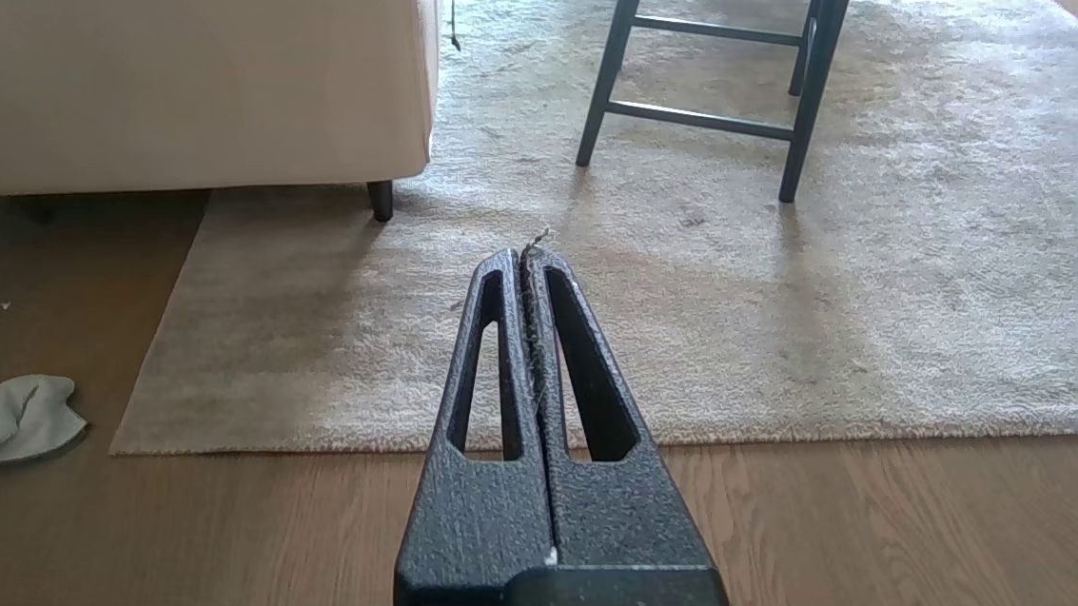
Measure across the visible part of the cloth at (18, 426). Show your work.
Real size ≈ 11.6 cm
Opposite edges: (5, 380), (28, 460)
Apparent size = √((28 − 5)² + (460 − 380)²) = 83 px
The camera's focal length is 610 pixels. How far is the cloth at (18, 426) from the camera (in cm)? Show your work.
Depth = focal length × real size / apparent size = 610 × 11.6 / 83 = 85.3 cm
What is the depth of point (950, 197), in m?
1.089
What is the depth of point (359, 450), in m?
0.820
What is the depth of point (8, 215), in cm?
115.7
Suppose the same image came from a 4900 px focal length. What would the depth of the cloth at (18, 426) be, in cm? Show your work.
Depth = focal length × real size / apparent size = 4900 × 11.6 / 83 = 684.8 cm
